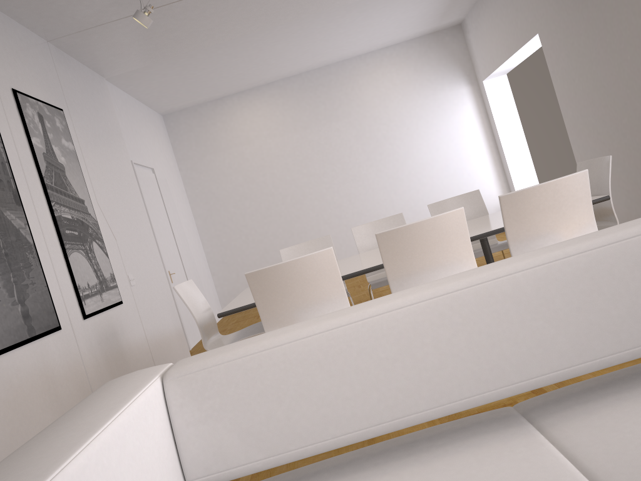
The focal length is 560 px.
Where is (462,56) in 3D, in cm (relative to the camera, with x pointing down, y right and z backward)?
(-286, 236, -920)

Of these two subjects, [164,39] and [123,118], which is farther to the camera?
[123,118]

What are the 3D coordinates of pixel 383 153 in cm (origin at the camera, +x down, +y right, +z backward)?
(-126, 105, -924)

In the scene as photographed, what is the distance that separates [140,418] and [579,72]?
620 cm

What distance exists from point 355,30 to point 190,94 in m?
2.69

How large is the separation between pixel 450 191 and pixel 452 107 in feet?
4.57

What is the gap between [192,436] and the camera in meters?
1.18

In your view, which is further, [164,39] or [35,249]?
[164,39]

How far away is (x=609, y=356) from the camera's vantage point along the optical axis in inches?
45.9

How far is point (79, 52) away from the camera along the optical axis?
5.41 m

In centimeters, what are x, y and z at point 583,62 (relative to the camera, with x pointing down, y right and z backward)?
(-175, 278, -587)

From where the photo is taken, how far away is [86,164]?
504 centimetres

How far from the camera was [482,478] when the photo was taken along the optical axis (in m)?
1.04

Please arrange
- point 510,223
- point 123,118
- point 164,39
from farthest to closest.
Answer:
point 123,118
point 164,39
point 510,223

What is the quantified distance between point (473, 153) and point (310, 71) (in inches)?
119

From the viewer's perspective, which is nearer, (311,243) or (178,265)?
(311,243)

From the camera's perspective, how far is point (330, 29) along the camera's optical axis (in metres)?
7.52

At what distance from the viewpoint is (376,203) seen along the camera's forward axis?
926 cm

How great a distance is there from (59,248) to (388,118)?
249 inches

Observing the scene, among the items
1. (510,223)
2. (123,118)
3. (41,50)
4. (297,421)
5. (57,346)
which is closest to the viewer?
(297,421)

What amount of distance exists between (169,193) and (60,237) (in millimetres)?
4156

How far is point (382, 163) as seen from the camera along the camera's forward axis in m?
9.24

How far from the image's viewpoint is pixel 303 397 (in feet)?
3.88
